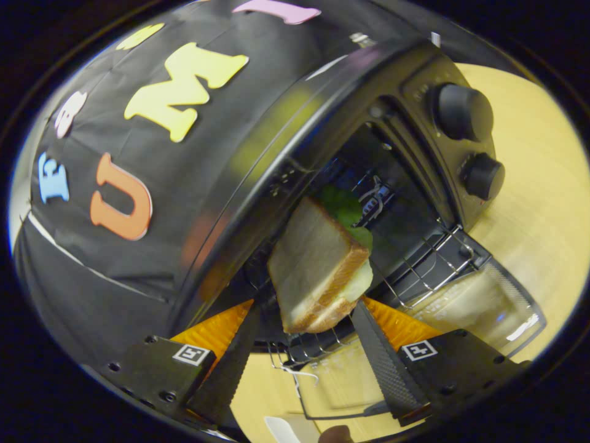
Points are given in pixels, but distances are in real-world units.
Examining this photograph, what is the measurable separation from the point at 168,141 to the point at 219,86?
0.243 meters

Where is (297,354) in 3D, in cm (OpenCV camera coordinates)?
(0.0, 19.5, 19.7)

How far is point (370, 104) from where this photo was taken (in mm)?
66

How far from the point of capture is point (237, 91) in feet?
1.420

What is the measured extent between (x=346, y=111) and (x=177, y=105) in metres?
0.623

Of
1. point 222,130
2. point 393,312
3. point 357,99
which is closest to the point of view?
point 357,99

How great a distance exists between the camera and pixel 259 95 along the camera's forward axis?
0.449 m

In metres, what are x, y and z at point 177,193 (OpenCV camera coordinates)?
(-0.367, -0.101, 0.536)

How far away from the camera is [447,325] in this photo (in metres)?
0.116

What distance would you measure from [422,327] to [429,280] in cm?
8.8

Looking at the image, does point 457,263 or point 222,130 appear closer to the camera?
point 457,263

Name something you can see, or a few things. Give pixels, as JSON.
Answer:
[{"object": "black toaster oven", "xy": [275, 141]}, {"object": "light wooden table", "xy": [539, 197]}]

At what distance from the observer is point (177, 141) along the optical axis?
1.533 ft

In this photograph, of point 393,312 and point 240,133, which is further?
point 240,133

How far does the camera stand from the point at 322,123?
0.227 feet

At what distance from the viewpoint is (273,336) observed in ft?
0.675

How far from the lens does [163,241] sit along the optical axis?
0.587 metres

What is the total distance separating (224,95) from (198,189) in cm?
34.0
